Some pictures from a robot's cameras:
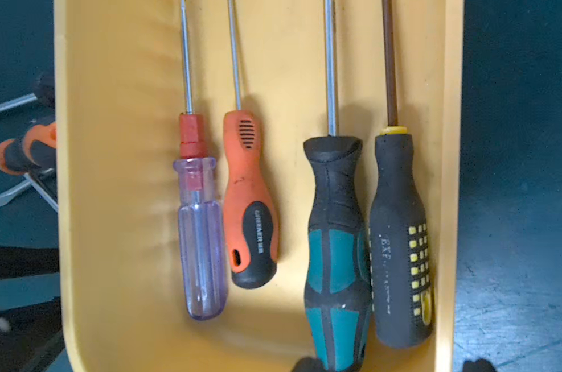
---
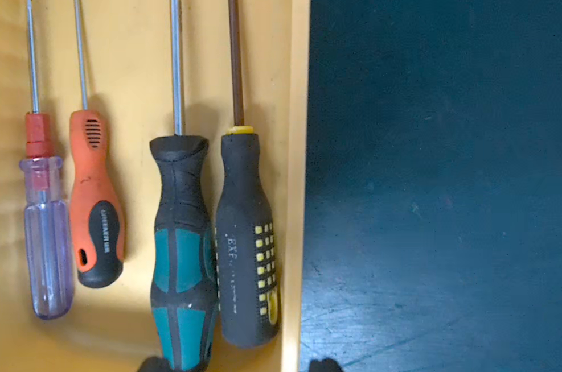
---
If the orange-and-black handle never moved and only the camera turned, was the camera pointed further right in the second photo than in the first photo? yes
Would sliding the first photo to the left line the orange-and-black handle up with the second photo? yes
